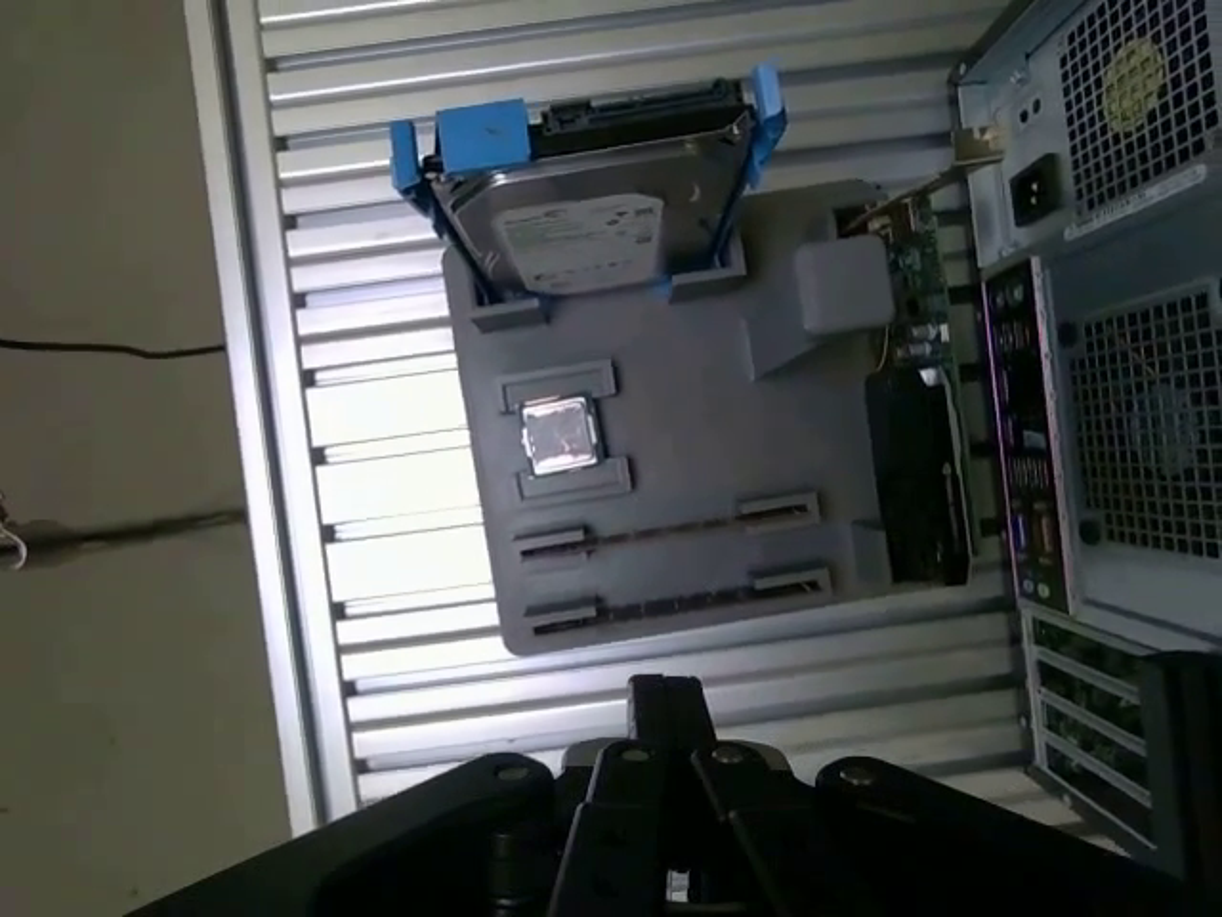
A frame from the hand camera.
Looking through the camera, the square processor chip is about 36.0 centimetres away.
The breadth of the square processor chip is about 3.5 centimetres.
